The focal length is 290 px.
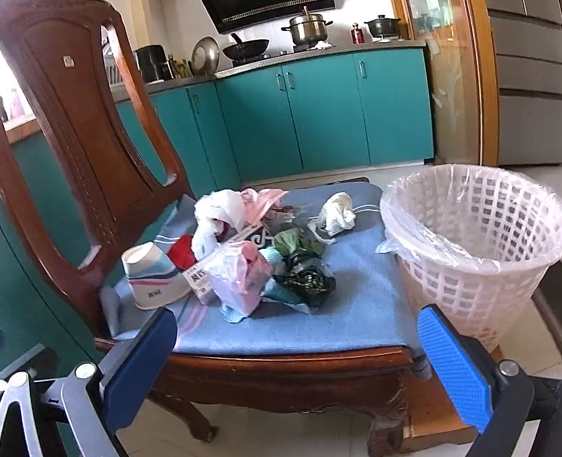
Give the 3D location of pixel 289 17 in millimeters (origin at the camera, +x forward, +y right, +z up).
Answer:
(1651, 36, 1500)

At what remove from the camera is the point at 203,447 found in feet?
1.737

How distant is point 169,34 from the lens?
1.812 m

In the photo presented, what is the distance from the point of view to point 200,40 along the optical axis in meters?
1.665

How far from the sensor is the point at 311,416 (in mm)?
567

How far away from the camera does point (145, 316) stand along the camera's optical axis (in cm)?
36.5

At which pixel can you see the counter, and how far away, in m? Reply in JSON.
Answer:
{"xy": [264, 64], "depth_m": 1.485}

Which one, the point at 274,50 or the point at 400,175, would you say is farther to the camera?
the point at 274,50

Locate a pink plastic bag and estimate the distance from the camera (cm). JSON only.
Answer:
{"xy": [240, 279], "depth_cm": 28.9}

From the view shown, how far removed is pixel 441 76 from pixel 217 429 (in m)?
1.769

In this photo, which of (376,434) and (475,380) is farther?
(376,434)

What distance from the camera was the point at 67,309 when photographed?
1.924 ft

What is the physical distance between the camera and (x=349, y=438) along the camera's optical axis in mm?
495

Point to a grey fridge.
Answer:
(528, 54)

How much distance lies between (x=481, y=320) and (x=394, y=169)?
5.046ft

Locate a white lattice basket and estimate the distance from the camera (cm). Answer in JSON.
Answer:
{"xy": [481, 241], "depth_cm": 43.6}

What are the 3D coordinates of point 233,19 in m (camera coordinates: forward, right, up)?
(1.696, -0.376, 1.529)

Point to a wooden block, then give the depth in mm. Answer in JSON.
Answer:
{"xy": [439, 419], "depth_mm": 318}

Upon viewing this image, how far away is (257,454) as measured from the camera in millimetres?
502

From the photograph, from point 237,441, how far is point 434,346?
666mm

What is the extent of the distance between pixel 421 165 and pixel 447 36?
856mm

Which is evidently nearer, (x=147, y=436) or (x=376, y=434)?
(x=376, y=434)

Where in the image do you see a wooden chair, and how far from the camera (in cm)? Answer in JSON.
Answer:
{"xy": [69, 119], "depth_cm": 35.2}
